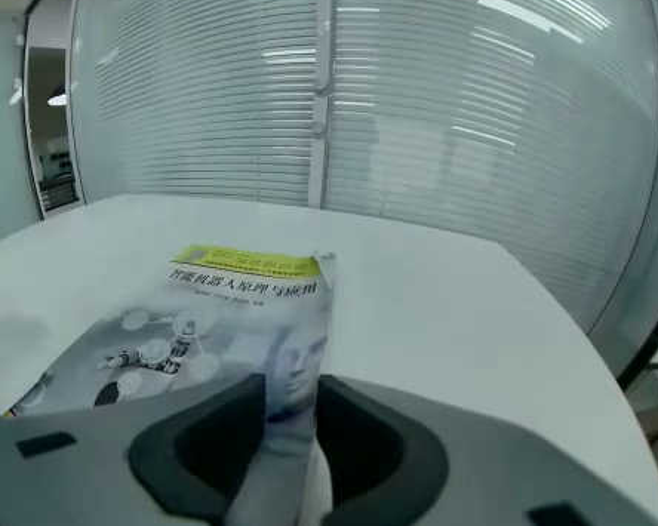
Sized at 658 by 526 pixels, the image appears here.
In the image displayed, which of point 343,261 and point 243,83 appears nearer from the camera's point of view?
point 343,261

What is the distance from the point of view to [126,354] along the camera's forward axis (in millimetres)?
105

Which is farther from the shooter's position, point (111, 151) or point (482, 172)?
point (111, 151)

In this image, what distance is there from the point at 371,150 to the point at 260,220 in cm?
30.2

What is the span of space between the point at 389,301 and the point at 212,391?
0.189m

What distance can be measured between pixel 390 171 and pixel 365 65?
0.801ft

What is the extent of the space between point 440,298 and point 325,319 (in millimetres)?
149

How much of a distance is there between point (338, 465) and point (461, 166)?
586 mm

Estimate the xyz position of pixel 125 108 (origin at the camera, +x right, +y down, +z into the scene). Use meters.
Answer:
(-0.656, -0.537, 0.471)

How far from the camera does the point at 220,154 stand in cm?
53.3

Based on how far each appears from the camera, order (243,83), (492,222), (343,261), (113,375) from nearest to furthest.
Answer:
(113,375) → (343,261) → (243,83) → (492,222)

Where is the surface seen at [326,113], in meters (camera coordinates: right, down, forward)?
(0.005, -0.337, 0.455)

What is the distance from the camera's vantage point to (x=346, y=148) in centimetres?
49.5

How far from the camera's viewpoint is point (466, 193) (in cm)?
49.8

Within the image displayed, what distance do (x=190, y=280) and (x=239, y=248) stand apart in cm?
10.5

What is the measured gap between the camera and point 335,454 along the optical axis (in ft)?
0.281

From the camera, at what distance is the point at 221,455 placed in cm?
6.3

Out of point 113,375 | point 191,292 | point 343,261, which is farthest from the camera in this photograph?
point 343,261

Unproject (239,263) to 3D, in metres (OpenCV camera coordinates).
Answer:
(-0.099, 0.000, 0.234)

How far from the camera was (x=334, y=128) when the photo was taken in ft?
1.567

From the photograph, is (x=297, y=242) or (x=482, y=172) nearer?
(x=297, y=242)

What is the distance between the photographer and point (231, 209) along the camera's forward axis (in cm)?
45.9

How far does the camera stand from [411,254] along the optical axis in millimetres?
349
